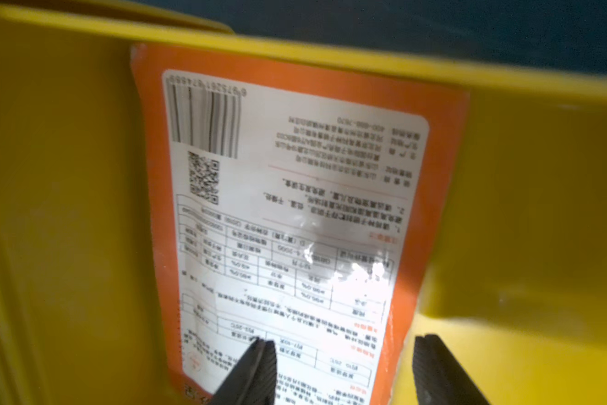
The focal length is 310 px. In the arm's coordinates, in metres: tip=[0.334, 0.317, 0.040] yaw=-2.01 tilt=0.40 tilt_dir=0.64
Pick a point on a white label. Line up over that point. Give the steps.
White label: at (297, 170)
Where the gripper would land: (362, 343)
Error right in the picture ≈ -0.020 m
Error up in the picture ≈ 0.055 m
Picture right, in the arm's axes = (cos(yaw), sin(yaw)) = (cos(-2.01), sin(-2.01)) = (-0.425, -0.905)
Picture up, in the arm's axes = (-sin(yaw), cos(yaw)) = (0.905, -0.425)
Move = error right × picture right + error up × picture up = -0.020 × (-0.425, -0.905) + 0.055 × (0.905, -0.425) = (0.058, -0.005) m
Target = tip + move = (0.334, 0.317) + (0.058, -0.005) = (0.392, 0.312) m
Length of the move = √(0.058² + (-0.005)²) = 0.058 m
Lined up before moving (within 0.02 m)? 0.058 ≥ 0.02, so no
